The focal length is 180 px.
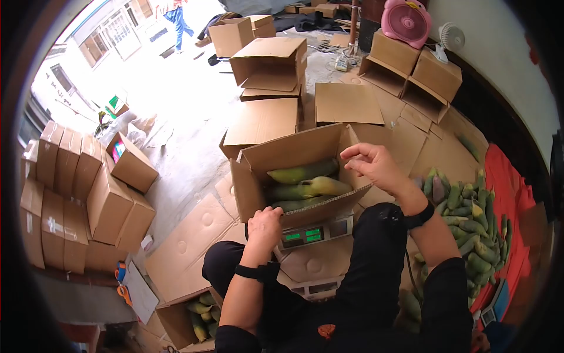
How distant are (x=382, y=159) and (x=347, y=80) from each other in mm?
1200

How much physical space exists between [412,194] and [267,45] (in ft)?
3.050

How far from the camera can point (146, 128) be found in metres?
1.244

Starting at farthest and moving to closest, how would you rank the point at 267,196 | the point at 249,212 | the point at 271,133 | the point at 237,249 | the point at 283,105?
the point at 283,105 > the point at 271,133 > the point at 267,196 > the point at 249,212 > the point at 237,249

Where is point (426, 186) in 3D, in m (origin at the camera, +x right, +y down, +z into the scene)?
(0.724, 0.056, 0.765)

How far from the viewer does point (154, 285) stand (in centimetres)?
73.3

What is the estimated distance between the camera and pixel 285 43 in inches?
29.53

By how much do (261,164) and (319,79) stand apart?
0.998 m

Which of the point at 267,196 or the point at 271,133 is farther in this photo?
the point at 271,133

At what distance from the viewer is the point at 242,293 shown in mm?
276

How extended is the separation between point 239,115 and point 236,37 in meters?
0.753

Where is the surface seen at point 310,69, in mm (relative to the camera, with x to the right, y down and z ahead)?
(170, -904, 1334)

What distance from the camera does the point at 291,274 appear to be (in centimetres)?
70.9

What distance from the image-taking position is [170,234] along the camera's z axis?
2.830 ft

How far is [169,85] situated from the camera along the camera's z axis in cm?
154.6

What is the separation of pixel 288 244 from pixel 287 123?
532 millimetres

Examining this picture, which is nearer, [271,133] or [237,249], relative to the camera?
[237,249]

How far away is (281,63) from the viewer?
907mm

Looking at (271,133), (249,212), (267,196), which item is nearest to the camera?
(249,212)

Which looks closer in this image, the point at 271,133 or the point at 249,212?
the point at 249,212

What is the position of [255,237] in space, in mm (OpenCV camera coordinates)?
(-73, 125, 353)

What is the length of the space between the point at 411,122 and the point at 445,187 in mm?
504

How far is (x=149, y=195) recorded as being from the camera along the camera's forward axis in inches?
39.72
